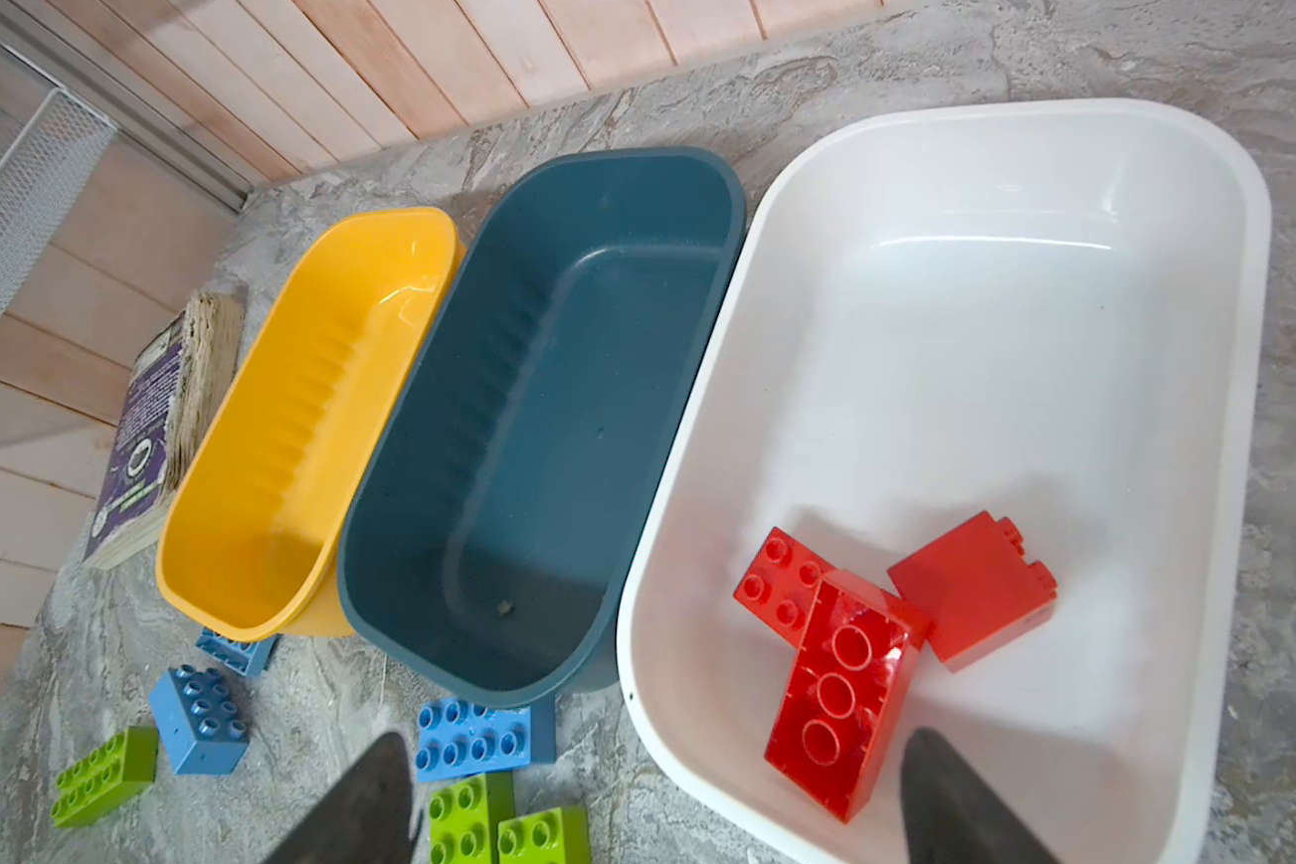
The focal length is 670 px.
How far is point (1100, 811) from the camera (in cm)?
19.9
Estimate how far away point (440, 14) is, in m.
0.509
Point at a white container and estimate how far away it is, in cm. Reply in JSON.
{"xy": [988, 334], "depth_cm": 27.7}
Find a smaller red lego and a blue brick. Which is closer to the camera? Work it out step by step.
Smaller red lego: pixel (968, 579), depth ~ 21.7 cm
Blue brick: pixel (192, 703), depth ~ 38.2 cm
Depths: 21.7 < 38.2
Closer to the camera: smaller red lego
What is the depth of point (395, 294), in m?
0.489
